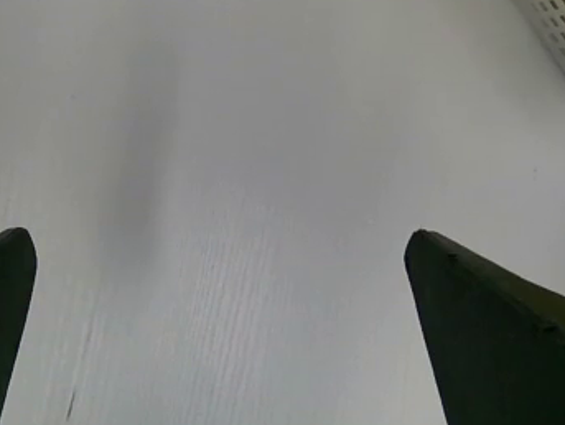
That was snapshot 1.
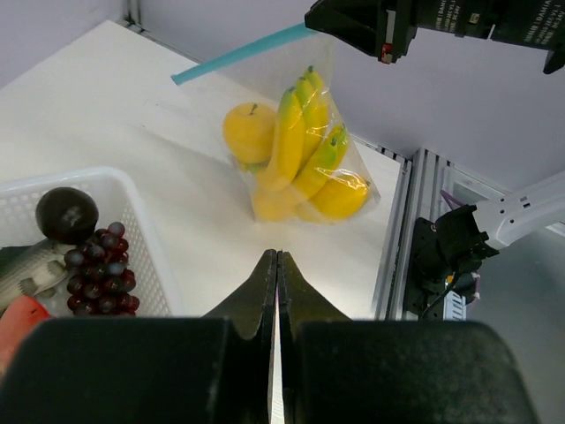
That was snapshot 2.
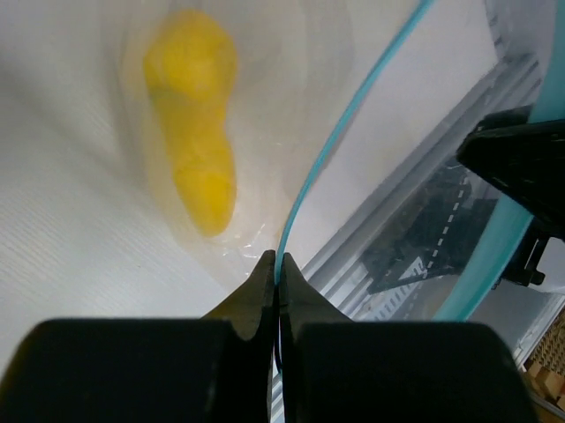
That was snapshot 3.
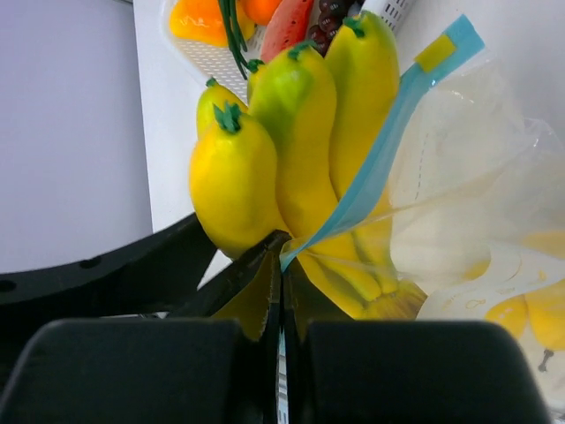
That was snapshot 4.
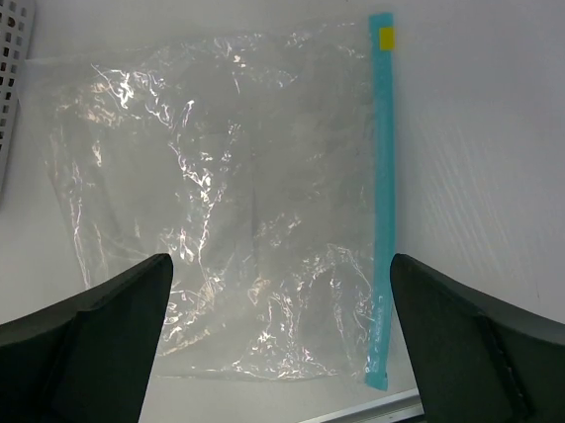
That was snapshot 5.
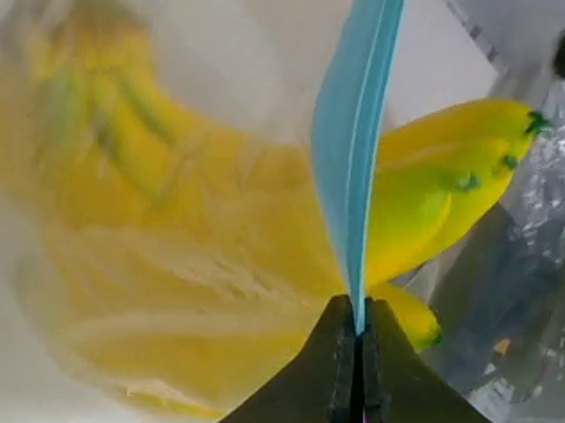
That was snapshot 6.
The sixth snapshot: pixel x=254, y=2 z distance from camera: 528 millimetres
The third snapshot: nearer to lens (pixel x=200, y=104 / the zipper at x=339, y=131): pixel x=200, y=104
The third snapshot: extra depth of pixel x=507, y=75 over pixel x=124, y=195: 211 millimetres
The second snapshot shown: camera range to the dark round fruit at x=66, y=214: 386 millimetres
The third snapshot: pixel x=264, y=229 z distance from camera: 345 millimetres
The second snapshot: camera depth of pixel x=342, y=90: 765 millimetres
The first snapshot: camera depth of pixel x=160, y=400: 342 millimetres
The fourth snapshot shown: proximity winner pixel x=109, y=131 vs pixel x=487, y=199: pixel x=487, y=199
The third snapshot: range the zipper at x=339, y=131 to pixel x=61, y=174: 254 millimetres
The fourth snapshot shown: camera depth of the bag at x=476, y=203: 315 millimetres
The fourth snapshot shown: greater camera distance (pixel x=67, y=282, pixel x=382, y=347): pixel x=67, y=282
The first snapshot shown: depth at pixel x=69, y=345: 328 millimetres
